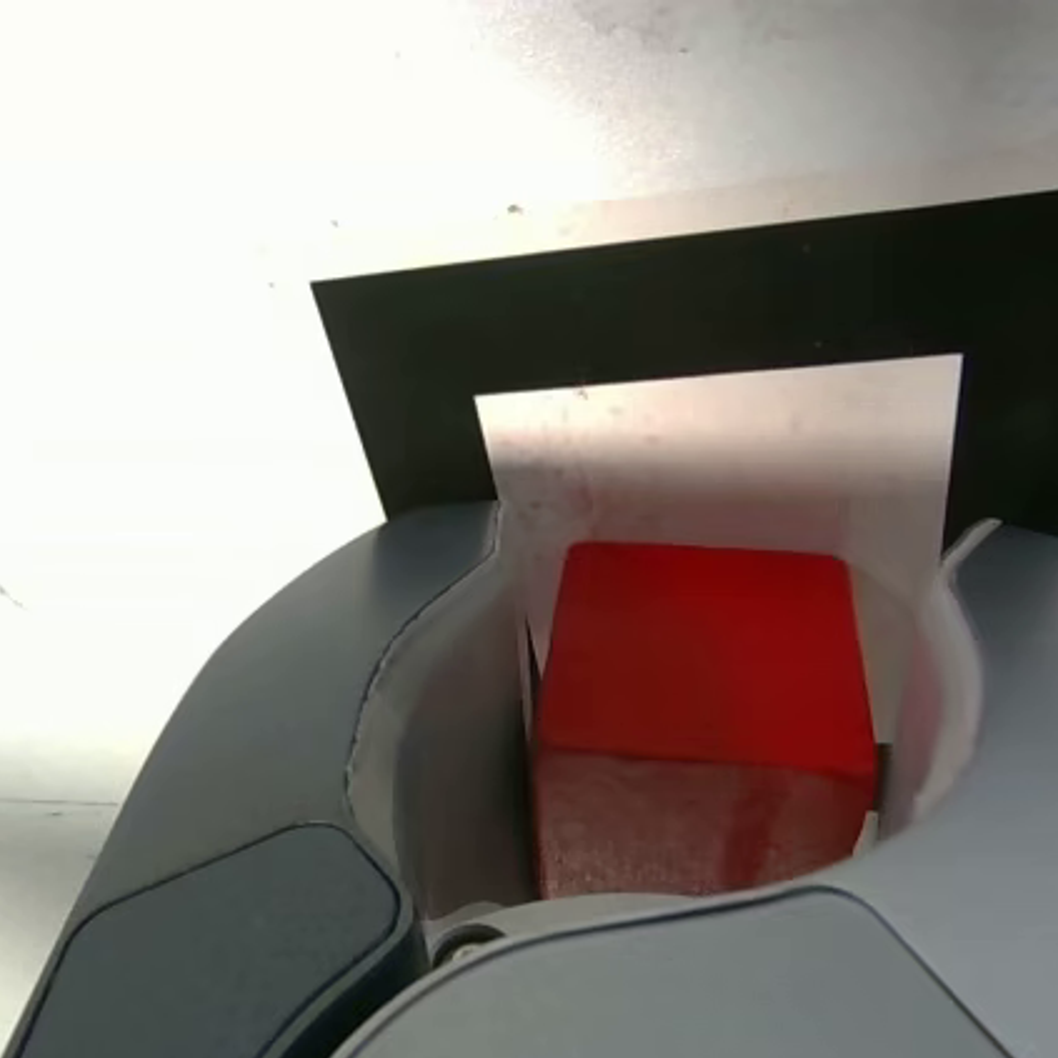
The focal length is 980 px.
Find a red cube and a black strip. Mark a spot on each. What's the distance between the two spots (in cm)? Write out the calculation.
Red cube: pixel (704, 726), depth ~ 11.9 cm
Black strip: pixel (1021, 286), depth ~ 11.0 cm
Offset in the image plane ~ 6.2 cm
Depth offset = 11.9 - 11.0 = 0.9 cm
Total distance = sqrt(offset in the image plane**2 + depth offset**2) = sqrt(6.2**2 + 0.9**2) = 6.3 cm
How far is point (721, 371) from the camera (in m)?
0.124
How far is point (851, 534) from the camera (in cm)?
13.6
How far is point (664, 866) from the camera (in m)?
0.127
